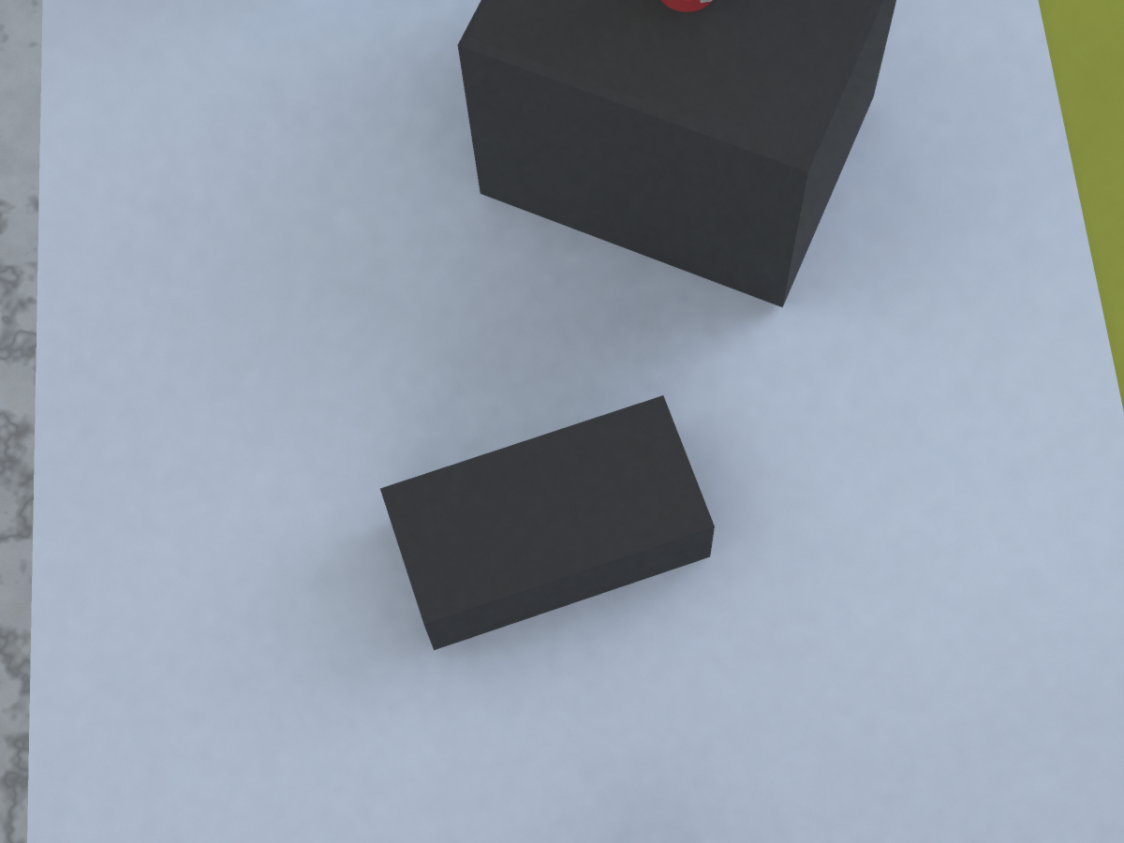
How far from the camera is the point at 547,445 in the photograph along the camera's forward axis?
0.486 m

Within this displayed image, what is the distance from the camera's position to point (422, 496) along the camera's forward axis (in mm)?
482

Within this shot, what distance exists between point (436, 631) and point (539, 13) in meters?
0.158

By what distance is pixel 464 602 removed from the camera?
47.2 centimetres

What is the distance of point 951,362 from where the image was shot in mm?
520

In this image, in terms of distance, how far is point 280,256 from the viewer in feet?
1.765

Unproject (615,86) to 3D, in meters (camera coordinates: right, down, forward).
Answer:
(0.013, -0.082, 0.460)

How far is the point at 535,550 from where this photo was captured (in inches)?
18.75

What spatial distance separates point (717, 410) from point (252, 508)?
0.130 metres

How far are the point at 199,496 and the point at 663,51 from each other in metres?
0.174

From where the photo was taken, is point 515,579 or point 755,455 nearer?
point 515,579

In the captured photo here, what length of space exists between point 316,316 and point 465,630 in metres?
0.104

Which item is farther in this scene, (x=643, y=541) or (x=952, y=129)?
(x=952, y=129)

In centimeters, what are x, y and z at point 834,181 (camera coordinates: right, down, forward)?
(7.7, -6.8, 52.9)

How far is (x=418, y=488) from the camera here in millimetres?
483

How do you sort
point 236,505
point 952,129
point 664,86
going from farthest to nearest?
1. point 952,129
2. point 236,505
3. point 664,86

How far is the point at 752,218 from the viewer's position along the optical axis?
1.592 ft
